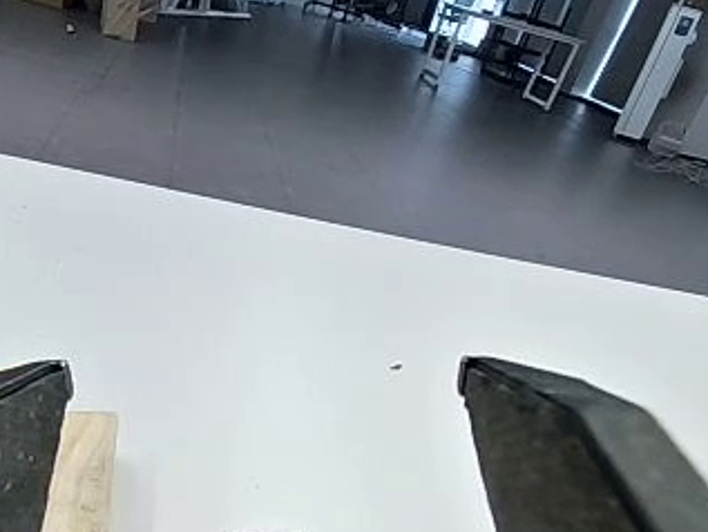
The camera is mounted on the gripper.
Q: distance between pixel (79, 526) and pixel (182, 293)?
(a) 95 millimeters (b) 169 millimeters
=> b
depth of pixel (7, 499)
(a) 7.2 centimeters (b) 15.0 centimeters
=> a
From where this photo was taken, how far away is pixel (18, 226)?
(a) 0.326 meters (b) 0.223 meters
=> a
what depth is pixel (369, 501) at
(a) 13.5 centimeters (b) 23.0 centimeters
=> b
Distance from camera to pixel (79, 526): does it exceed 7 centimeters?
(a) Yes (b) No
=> a
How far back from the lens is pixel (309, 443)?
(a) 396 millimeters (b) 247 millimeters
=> b
